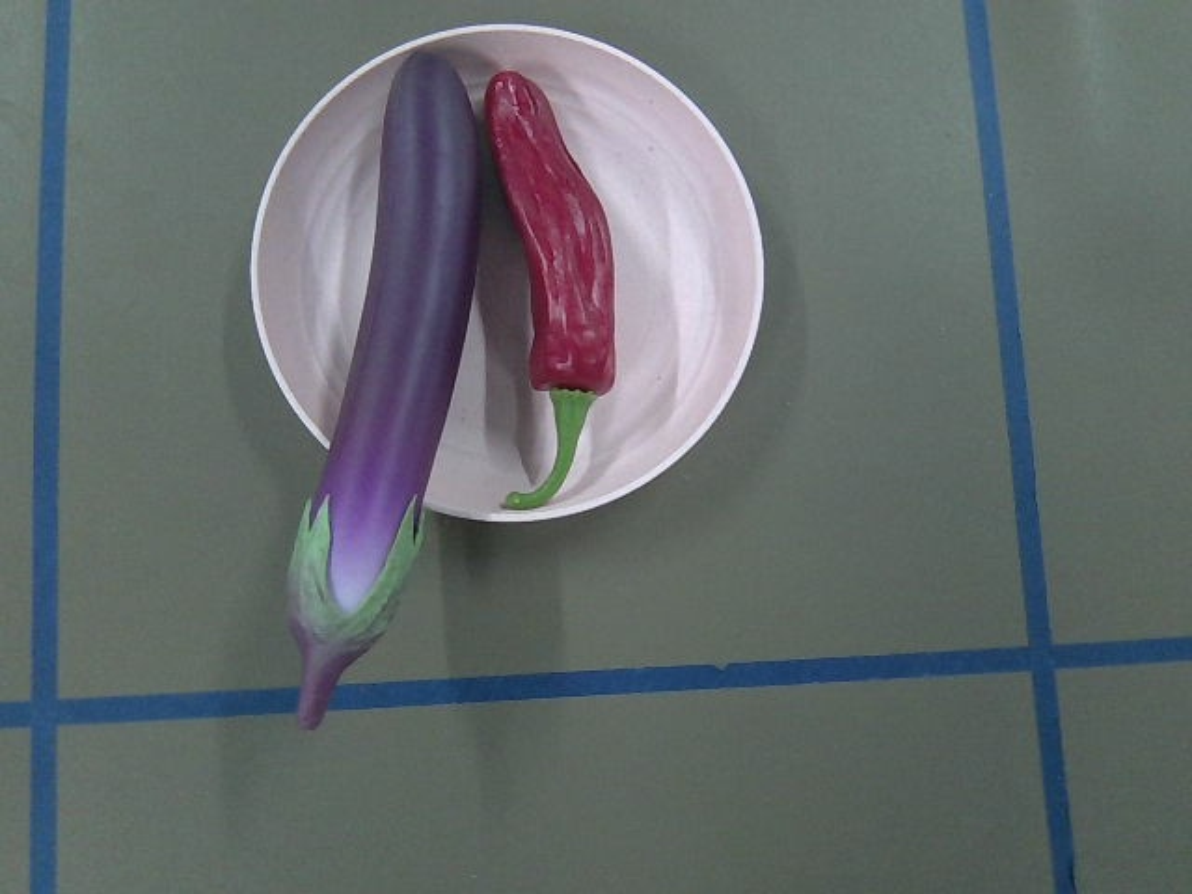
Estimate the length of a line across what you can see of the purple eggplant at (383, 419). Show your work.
Physical size ≈ 24.4 cm
Edge pixels: (321, 719), (456, 74)
Apparent size = sqrt((456 - 321)^2 + (719 - 74)^2) = 659 px
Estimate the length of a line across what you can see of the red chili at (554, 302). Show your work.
Physical size ≈ 15.6 cm
Edge pixels: (544, 93), (564, 476)
Apparent size = sqrt((564 - 544)^2 + (476 - 93)^2) = 384 px
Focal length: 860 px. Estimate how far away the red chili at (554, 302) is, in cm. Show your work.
Distance = focal length * physical size / apparent size = 860 * 15.6 / 384 = 34.9 cm
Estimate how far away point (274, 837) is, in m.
0.34
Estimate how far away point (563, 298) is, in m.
0.32
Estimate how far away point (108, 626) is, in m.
0.35
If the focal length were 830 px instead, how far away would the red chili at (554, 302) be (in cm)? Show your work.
Distance = focal length * physical size / apparent size = 830 * 15.6 / 384 = 33.7 cm
